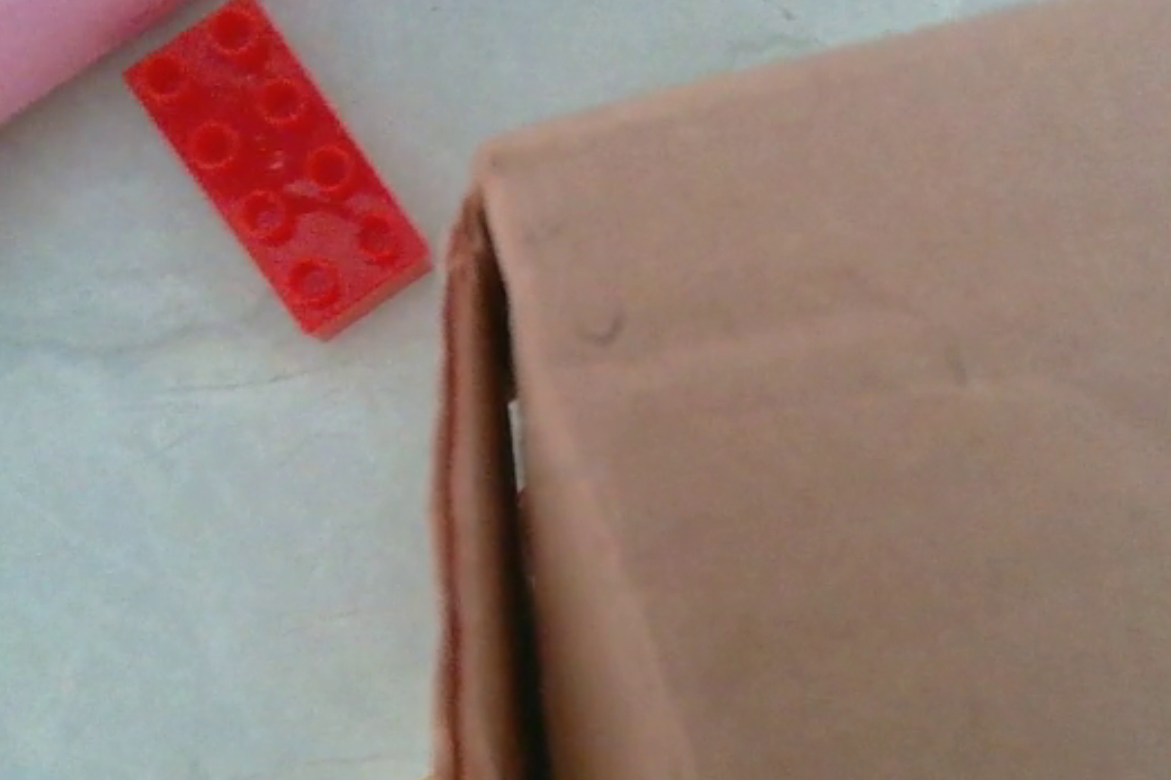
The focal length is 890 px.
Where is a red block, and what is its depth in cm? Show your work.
Pixel: (225, 91)
Endpoints: (219, 211), (341, 126)
Apparent size = √((341 - 219)² + (211 - 126)²) = 149 px
Real size ≈ 3.0 cm
Distance from the camera = focal length · real size / apparent size = 890 · 3.0 / 149 = 17.9 cm
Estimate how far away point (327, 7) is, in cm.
19.6
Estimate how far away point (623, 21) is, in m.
0.20
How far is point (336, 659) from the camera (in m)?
0.20
